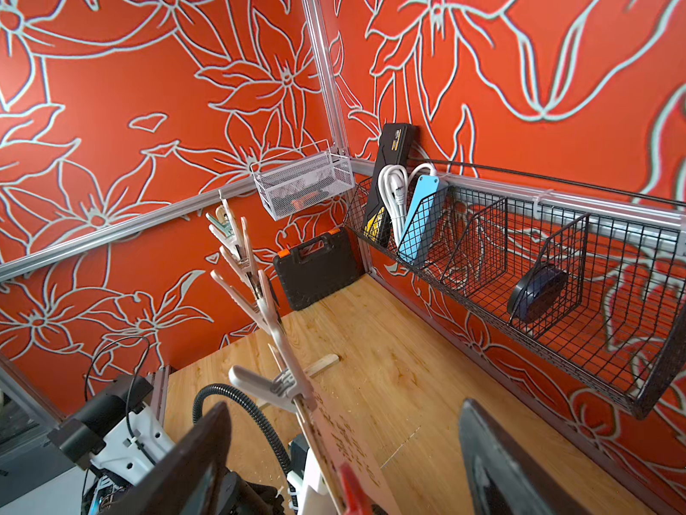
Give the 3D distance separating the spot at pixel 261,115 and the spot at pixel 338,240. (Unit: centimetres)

approx. 42.1cm

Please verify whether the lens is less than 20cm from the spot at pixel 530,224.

no

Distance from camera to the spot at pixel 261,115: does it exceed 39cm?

yes

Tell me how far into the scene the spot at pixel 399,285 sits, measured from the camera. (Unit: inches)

approx. 37.5in

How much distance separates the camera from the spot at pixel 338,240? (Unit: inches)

approx. 38.7in

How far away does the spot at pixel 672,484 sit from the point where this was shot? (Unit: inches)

approx. 16.1in

